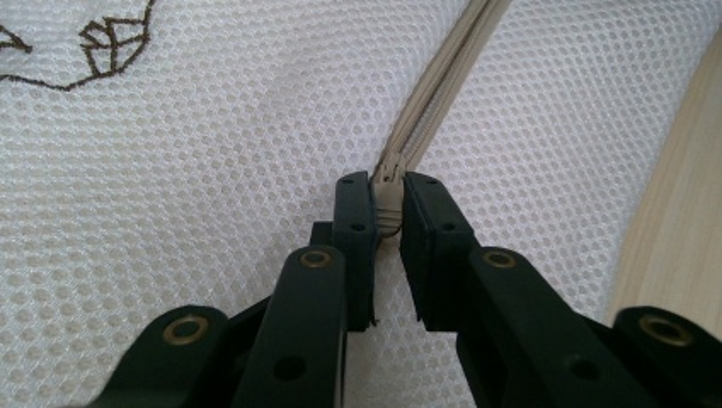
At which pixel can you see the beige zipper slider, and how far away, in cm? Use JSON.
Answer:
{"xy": [389, 199], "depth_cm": 10.4}

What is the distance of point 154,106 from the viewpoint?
0.113 metres

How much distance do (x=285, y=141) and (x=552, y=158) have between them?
0.305 ft

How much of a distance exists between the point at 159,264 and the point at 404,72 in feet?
0.328

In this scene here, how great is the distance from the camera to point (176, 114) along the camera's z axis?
11.4 centimetres

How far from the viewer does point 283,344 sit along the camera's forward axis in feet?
0.169

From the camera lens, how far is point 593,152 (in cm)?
13.3

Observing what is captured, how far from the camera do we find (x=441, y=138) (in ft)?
0.417

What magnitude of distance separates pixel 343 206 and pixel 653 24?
14.8 centimetres

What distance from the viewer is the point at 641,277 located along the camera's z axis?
13.1cm

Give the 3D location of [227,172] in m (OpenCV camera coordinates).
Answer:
(-0.041, -0.010, 0.113)

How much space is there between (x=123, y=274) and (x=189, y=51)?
0.072m

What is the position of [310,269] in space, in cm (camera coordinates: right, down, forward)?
(-0.9, 1.2, 6.8)

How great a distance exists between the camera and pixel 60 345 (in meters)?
0.098

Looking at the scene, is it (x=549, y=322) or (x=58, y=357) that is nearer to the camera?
(x=549, y=322)

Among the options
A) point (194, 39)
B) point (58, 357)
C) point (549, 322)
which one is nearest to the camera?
point (549, 322)

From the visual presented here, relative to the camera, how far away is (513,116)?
0.132 m

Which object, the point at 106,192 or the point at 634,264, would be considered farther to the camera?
the point at 634,264
